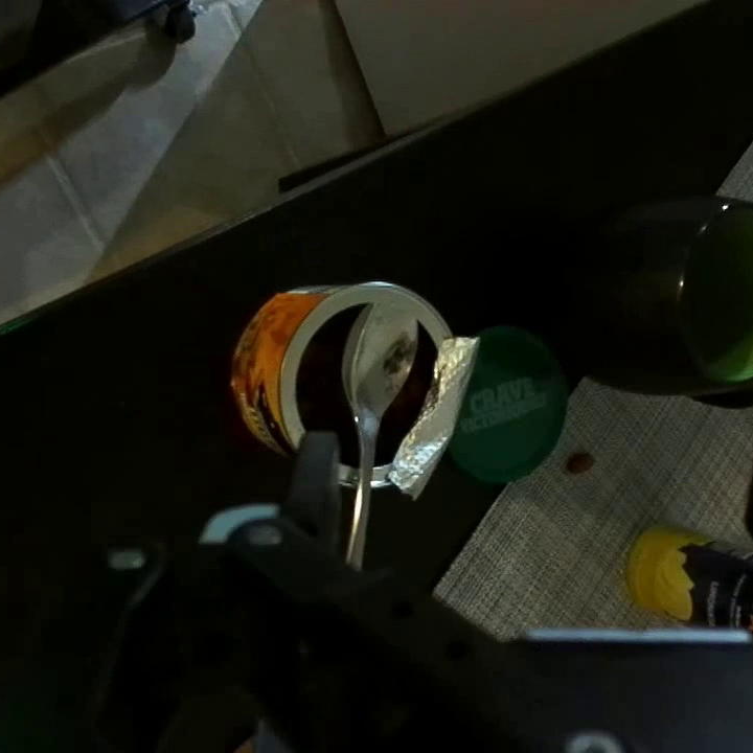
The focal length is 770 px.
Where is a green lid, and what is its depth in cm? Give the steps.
Position in the image: (512, 403)
Edges: (492, 483), (534, 334)
Apparent size = √((534 - 492)² + (483 - 334)²) = 155 px
Physical size ≈ 8.7 cm
Depth = focal length · physical size / apparent size = 770 · 8.7 / 155 = 43.2 cm
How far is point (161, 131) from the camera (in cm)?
105.9
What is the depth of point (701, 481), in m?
0.526
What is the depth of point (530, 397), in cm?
43.8
